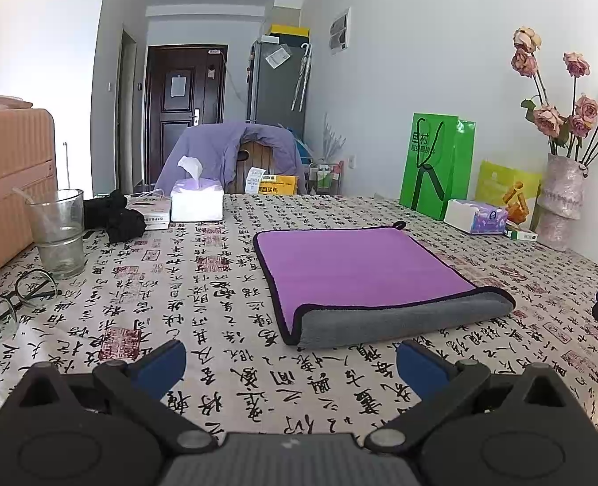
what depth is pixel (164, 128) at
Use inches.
175.4 inches

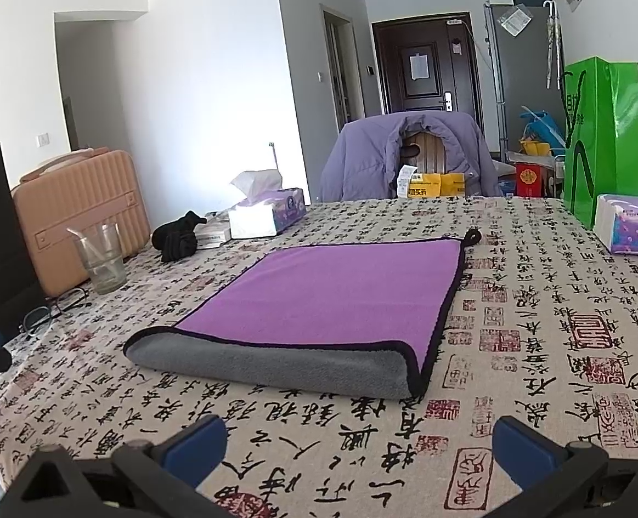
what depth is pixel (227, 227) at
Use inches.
31.1 inches

